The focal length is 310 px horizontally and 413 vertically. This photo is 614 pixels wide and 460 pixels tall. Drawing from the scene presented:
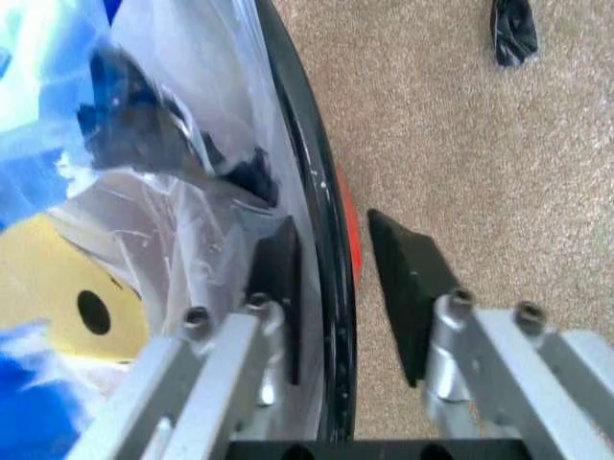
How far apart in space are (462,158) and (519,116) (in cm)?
5.5

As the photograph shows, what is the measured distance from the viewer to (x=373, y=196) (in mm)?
325

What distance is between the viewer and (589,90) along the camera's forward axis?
0.884ft

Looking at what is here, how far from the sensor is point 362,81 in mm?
322

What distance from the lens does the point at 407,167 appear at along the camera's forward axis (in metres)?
0.315

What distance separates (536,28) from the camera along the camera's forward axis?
0.278m

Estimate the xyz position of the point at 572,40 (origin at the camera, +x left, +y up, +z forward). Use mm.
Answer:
(-238, 126, 271)

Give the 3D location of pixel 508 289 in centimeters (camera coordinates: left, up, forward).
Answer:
(-19.8, -4.2, 29.5)

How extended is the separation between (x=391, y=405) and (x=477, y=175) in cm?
19.8

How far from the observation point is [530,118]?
28.3 cm

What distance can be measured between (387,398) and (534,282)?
0.549 ft

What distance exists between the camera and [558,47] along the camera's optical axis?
27.4 cm

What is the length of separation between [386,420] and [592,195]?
9.92 inches

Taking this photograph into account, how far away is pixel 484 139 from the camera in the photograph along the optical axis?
29.4 cm

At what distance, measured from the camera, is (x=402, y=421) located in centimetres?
33.2

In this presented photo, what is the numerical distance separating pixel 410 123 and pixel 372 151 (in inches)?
1.65

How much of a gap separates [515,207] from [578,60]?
10.6 centimetres

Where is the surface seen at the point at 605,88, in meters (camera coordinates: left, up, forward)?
(-0.263, 0.093, 0.267)
